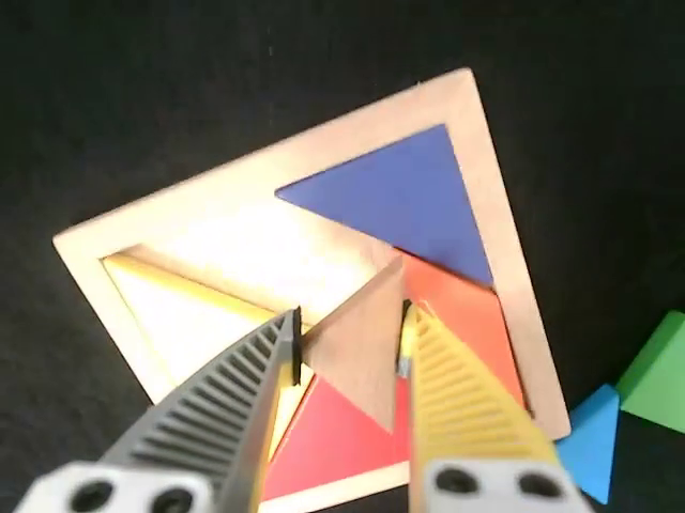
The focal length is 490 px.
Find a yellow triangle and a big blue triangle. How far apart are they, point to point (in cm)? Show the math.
Yellow triangle: at (188, 321), depth ~ 14.9 cm
Big blue triangle: at (400, 192), depth ~ 13.1 cm
Offset in the image plane ~ 7.2 cm
Depth offset = 14.9 - 13.1 = 1.8 cm
Straight-line distance = sqrt(offset in the image plane**2 + depth offset**2) = sqrt(7.2**2 + 1.8**2) = 7.4 cm
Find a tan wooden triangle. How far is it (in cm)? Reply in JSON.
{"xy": [350, 347], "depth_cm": 11.8}
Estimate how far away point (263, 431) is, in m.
0.094
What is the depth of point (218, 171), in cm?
13.2
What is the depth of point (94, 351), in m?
0.155
